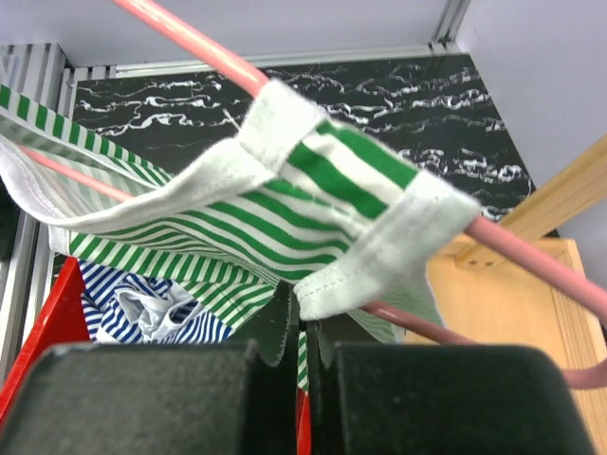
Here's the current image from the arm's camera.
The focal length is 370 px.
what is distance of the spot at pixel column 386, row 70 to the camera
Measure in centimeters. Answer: About 66.7 cm
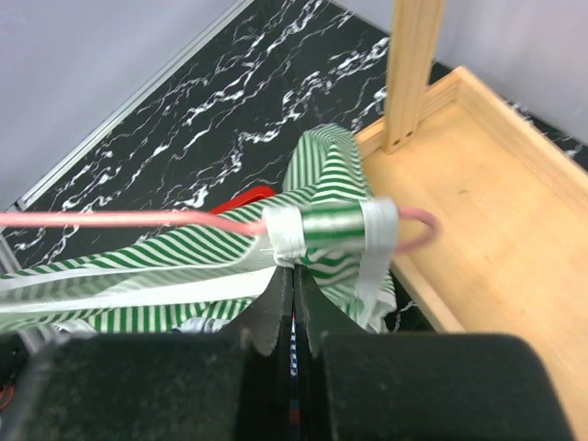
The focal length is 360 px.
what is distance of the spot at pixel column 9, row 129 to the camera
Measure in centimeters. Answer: About 61.0 cm
